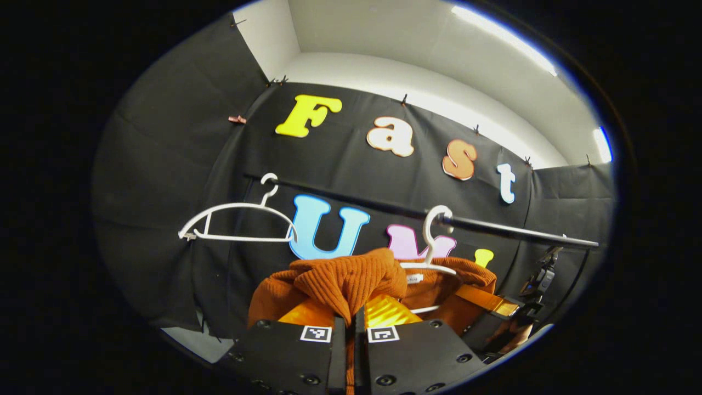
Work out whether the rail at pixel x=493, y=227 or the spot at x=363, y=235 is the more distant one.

spot at x=363, y=235

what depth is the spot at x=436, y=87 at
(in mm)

1325

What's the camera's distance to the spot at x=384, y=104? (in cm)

86.1

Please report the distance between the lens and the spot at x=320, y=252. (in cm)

71.4

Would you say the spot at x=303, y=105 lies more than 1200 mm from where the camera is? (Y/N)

N

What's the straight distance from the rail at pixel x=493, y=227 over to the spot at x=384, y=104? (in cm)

96.0

